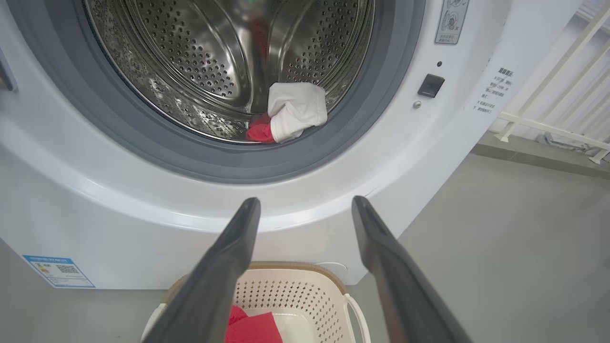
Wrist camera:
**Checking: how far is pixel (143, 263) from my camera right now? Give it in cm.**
37.1

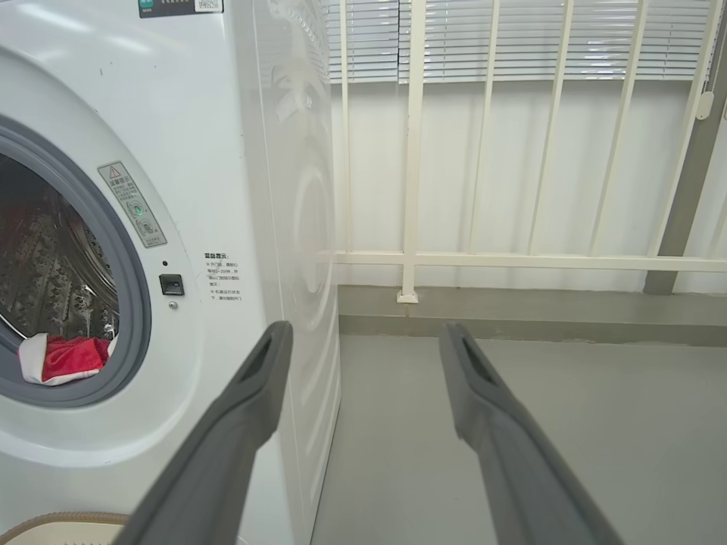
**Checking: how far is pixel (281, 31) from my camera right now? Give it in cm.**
38.0

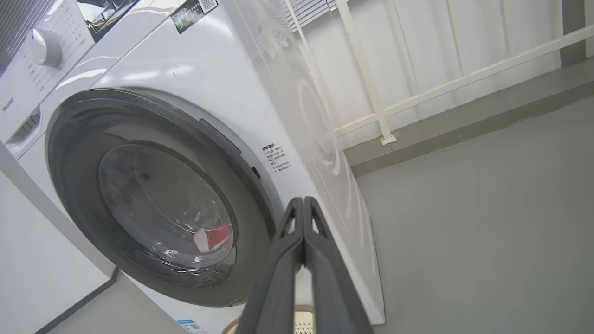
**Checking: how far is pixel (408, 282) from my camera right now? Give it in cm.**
61.8

